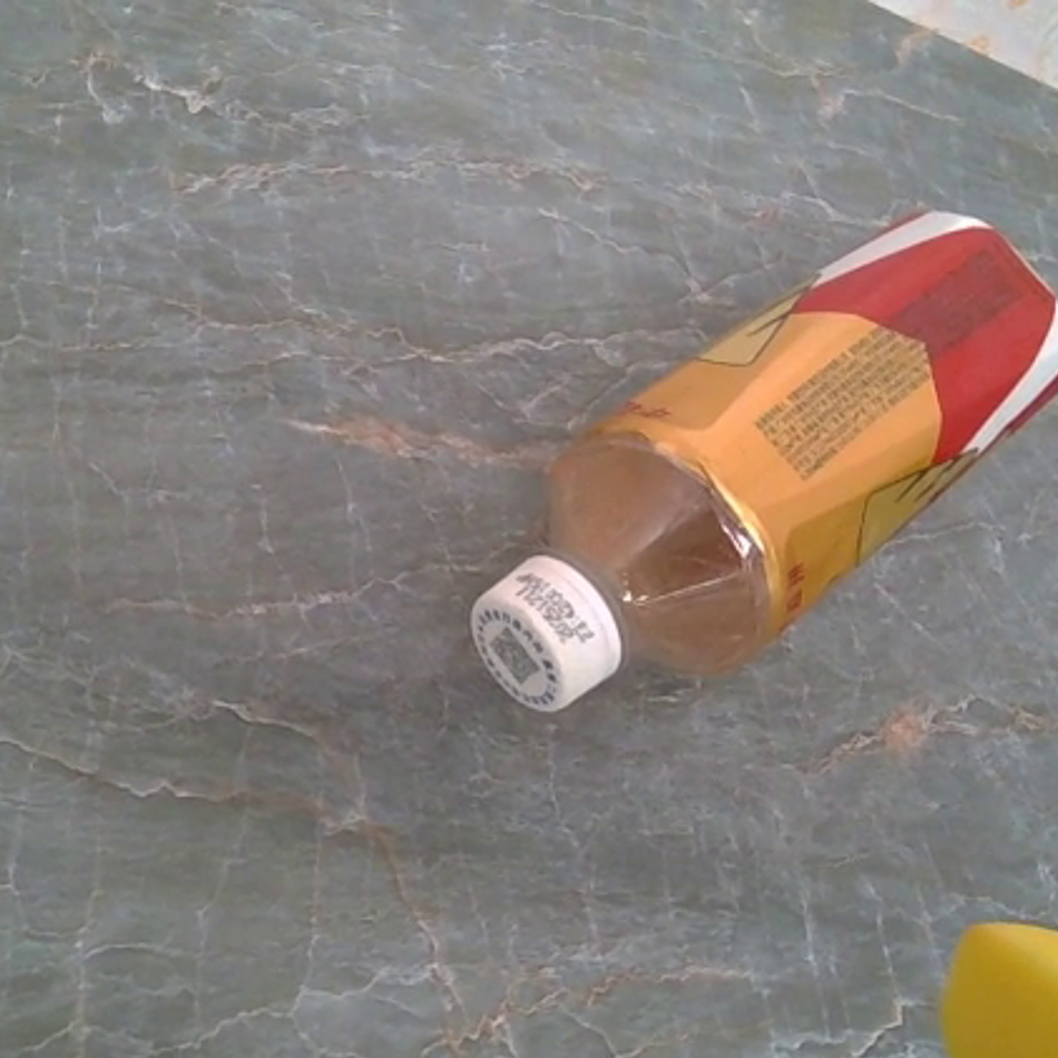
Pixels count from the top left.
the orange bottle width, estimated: 0.06 metres
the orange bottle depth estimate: 0.20 metres
